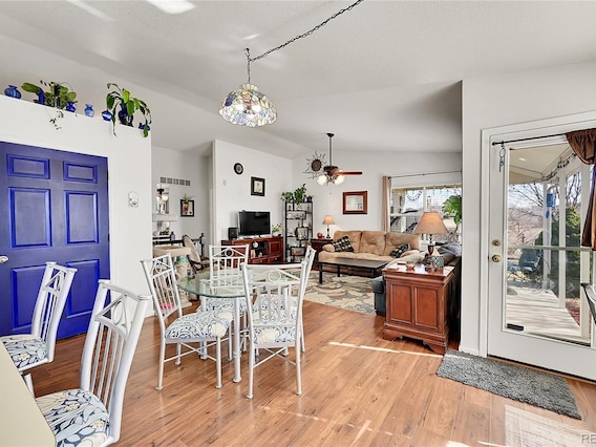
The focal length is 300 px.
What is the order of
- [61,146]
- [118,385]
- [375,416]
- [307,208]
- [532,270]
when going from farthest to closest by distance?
[307,208], [61,146], [532,270], [375,416], [118,385]

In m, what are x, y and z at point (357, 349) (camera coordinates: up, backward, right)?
(-1.20, -2.86, 0.57)

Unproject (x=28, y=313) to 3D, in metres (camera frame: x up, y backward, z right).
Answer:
(-0.83, -2.93, -2.48)

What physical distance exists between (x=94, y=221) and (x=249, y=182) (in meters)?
4.08

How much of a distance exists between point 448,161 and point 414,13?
5.20m

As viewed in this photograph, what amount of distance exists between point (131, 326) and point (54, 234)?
259 cm

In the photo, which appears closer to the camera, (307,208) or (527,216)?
(527,216)

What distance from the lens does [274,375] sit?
7.98ft

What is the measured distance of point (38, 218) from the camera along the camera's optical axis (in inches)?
117

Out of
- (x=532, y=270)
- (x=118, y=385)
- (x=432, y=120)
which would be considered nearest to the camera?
(x=118, y=385)

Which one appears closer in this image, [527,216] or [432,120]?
[527,216]

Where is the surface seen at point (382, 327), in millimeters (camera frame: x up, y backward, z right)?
(-1182, -3377, 963)

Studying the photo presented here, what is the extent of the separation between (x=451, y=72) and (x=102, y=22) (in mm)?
2826

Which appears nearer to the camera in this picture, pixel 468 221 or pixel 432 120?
pixel 468 221

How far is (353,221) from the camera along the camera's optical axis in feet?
25.2

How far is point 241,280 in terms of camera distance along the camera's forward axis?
273cm

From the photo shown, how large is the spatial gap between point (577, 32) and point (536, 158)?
0.93 m

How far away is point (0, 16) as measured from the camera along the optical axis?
7.98 ft

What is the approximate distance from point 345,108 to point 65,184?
10.8 feet

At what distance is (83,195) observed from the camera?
326 centimetres

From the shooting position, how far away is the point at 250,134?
640 centimetres

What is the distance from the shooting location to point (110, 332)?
1440 mm

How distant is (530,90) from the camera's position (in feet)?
7.91
